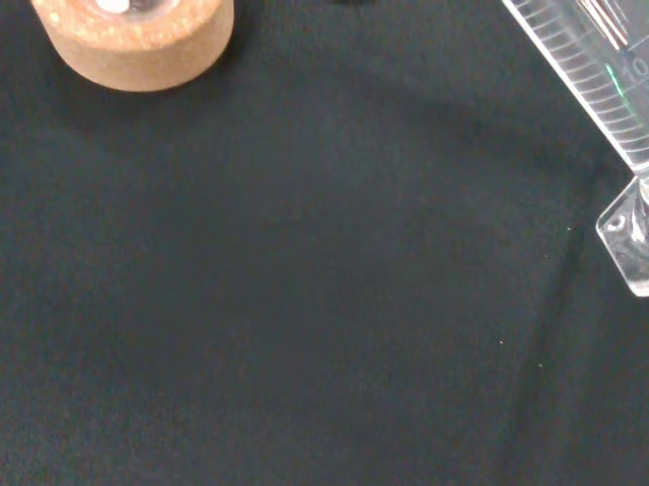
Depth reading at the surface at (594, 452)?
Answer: ~23.4 centimeters.
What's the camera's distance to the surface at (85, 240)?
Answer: ~23.5 centimeters.
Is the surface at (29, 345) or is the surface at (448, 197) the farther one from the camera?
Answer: The surface at (448, 197).
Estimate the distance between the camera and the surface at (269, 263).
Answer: ~24.1 centimeters.
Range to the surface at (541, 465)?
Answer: ~23.0 centimeters.
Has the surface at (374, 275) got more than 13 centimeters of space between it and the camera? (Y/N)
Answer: Y.
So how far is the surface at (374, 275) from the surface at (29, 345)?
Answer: ~12.8 centimeters.
